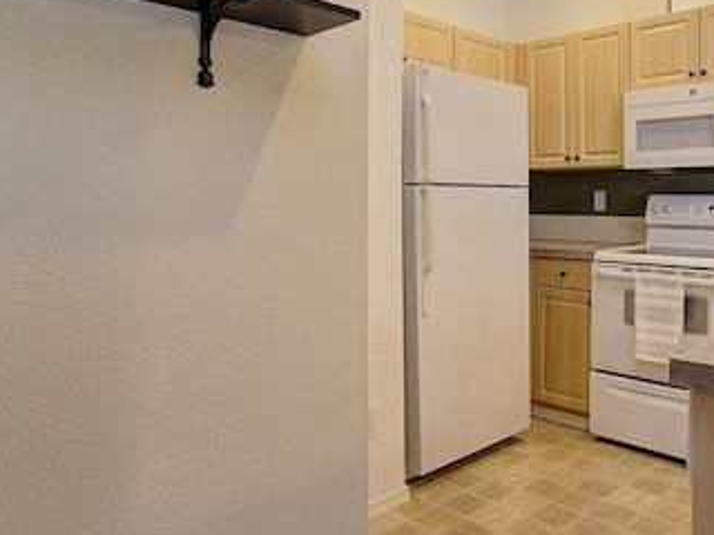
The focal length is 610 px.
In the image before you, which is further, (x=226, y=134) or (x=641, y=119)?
(x=641, y=119)

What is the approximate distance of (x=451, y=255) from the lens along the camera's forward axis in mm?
2625

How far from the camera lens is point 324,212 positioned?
4.89 ft

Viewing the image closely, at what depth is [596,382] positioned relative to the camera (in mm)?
2879

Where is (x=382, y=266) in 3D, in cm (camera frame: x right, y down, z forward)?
(12, -1, 244)

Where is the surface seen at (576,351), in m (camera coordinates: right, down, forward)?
(1.14, 0.43, 3.04)

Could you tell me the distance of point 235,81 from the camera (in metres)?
1.35

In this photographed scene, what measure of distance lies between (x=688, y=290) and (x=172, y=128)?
7.15 feet

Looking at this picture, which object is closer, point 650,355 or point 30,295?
point 30,295

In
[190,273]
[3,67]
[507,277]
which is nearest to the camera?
[3,67]

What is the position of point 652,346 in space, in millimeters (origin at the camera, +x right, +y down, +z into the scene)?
(1329, 360, 2578)

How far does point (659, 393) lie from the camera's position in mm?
2606

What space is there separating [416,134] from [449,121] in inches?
7.3

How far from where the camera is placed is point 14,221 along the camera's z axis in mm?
1151

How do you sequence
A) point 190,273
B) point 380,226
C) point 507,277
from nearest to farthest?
point 190,273, point 380,226, point 507,277

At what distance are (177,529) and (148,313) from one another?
43 cm

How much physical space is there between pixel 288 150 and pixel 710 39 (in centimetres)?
228

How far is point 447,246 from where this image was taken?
2607 millimetres

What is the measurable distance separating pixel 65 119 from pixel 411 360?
1.73 m

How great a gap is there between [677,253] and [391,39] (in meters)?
1.72

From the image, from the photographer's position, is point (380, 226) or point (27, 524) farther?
point (380, 226)

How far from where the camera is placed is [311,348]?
58.9 inches

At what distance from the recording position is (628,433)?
2.75m
